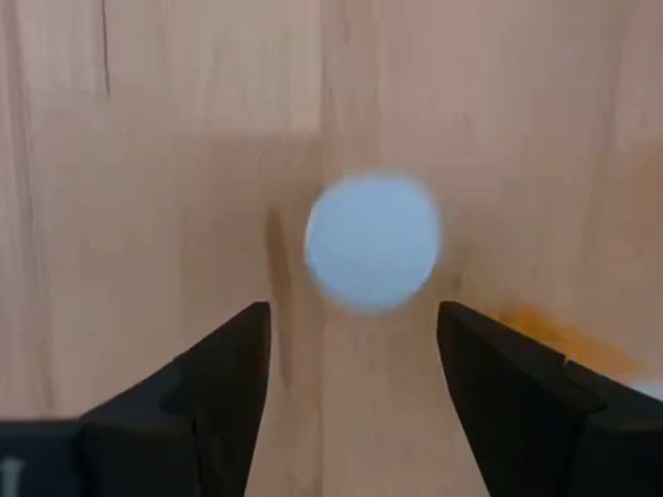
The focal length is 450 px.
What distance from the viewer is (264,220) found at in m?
0.12

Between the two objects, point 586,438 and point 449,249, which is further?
point 449,249

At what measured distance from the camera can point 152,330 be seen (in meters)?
0.13

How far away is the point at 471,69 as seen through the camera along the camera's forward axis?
122 millimetres

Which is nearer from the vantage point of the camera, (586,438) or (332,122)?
(586,438)

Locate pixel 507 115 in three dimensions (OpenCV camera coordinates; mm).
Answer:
(49, -37, 124)

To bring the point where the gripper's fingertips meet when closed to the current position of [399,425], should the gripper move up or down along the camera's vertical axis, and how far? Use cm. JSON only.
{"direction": "down", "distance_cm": 3.4}

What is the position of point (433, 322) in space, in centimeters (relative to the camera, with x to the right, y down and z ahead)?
(2.9, 2.1, 12.9)

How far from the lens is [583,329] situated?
0.13m

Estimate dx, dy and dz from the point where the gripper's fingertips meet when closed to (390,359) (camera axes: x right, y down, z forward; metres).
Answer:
(0.009, 0.014, 0.021)

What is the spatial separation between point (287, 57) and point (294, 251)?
2.10 inches

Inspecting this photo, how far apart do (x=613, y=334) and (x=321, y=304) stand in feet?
0.28

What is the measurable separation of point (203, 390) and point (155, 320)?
71mm

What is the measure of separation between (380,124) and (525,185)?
0.04m

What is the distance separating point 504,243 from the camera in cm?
12.7

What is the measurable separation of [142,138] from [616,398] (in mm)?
121

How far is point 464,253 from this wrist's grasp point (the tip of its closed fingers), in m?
0.04

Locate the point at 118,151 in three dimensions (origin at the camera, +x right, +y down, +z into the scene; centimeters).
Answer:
(-5.9, -2.7, 12.2)

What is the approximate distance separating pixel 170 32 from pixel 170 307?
0.08 m

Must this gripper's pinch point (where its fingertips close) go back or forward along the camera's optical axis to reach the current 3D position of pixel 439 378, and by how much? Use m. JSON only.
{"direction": "forward", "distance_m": 0.021}

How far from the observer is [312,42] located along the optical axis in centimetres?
12.0

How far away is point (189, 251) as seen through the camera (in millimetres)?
125

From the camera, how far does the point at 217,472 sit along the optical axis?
0.07 metres

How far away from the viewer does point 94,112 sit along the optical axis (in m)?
0.12

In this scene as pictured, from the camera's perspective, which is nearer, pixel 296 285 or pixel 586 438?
pixel 586 438
